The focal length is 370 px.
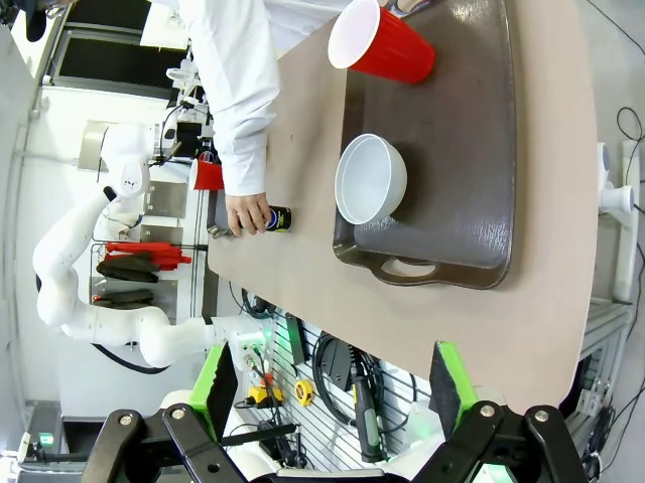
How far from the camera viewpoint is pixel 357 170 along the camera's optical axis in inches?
19.15

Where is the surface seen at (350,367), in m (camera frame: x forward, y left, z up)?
(0.747, -0.057, -0.252)

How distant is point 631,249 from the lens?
736mm

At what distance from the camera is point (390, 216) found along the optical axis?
47.7 cm

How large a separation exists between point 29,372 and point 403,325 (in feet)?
17.031

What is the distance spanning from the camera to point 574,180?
0.885ft

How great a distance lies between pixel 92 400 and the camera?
13.041 ft

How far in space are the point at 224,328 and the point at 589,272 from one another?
39.50 inches

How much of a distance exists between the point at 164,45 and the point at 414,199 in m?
3.001

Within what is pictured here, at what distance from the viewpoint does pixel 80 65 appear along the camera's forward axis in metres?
3.591

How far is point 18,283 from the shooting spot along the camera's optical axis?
336.8 cm

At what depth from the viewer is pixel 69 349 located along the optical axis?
3.783 m

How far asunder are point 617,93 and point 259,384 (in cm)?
145.2

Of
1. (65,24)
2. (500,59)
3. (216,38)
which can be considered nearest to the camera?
(500,59)

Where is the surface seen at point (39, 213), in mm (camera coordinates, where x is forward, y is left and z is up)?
(3475, 3436, 428)

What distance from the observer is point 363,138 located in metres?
0.450

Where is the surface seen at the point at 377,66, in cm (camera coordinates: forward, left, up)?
(37.7, -6.1, 20.7)

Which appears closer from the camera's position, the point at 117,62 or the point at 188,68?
the point at 188,68

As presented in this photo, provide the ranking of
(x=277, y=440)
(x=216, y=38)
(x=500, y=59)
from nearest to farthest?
(x=500, y=59), (x=216, y=38), (x=277, y=440)

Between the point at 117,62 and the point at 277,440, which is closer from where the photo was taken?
the point at 277,440

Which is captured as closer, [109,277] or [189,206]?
[109,277]

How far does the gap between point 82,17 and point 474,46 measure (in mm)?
5488

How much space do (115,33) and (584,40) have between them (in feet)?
17.724
